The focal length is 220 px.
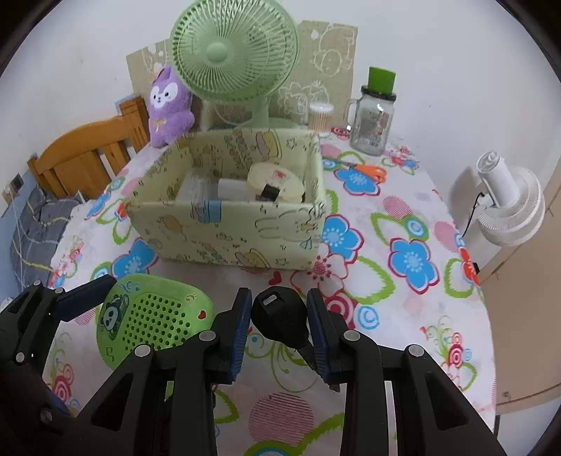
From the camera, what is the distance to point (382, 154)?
15.60 inches

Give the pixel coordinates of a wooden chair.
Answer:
[88, 158]

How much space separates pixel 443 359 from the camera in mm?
159

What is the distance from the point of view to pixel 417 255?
0.806 feet

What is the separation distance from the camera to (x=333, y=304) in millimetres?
213

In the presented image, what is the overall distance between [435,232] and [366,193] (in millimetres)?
130

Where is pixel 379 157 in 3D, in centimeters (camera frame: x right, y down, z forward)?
(21.2, -17.6, 39.9)

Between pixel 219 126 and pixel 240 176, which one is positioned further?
pixel 219 126

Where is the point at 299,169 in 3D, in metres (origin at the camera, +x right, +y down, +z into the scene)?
(0.028, -0.099, 0.291)

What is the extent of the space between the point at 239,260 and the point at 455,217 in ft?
2.952

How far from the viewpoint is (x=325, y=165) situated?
371 mm

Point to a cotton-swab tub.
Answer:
(320, 114)

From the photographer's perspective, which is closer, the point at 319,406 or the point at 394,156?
the point at 319,406

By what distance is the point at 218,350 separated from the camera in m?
0.073

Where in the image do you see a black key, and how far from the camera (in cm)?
[282, 319], 11.2 cm

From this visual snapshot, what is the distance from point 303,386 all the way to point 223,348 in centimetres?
13.6

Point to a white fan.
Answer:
(508, 207)

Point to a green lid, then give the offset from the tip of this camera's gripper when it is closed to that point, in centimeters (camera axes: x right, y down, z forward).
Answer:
(382, 80), offset (18.5, -32.4, 14.8)

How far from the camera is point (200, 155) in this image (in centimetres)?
28.6

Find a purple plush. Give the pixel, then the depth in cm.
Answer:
(168,105), 37.7 cm

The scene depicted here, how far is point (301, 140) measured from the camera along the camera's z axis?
10.25 inches

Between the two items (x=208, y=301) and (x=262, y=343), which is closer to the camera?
(x=208, y=301)

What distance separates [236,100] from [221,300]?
1.017 ft
